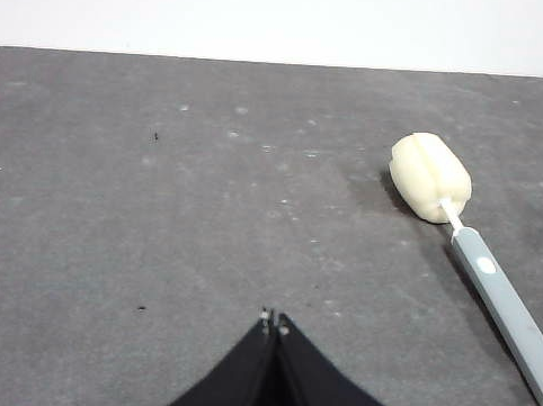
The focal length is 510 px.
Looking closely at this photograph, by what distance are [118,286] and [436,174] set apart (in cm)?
24.5

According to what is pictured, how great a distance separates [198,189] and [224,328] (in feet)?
0.523

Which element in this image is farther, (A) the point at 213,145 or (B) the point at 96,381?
(A) the point at 213,145

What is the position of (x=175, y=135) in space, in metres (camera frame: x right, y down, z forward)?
(-0.094, -0.066, 0.502)

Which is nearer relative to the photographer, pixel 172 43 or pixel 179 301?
pixel 179 301

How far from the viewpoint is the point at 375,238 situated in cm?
38.1

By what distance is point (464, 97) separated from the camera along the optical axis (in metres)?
0.698

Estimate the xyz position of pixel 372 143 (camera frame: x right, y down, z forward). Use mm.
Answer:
(105, -62, 536)

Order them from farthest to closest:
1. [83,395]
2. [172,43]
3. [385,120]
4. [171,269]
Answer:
1. [172,43]
2. [385,120]
3. [171,269]
4. [83,395]

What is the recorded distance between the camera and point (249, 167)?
0.461 metres

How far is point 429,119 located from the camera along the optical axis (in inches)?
24.13

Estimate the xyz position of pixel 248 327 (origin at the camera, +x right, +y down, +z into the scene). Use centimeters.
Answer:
(-1.3, 7.1, 28.8)

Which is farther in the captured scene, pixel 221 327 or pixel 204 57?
pixel 204 57

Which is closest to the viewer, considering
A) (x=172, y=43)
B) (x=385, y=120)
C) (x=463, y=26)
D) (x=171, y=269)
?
(x=171, y=269)

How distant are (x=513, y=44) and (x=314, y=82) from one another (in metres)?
0.327

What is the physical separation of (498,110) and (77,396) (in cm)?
61.2

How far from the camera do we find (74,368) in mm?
253

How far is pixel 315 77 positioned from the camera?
0.711 meters

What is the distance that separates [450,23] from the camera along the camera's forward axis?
75.1 centimetres

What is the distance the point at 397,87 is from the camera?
0.708m

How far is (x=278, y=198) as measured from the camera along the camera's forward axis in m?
0.419

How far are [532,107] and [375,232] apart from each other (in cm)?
42.8

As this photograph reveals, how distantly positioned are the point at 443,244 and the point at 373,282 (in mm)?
83
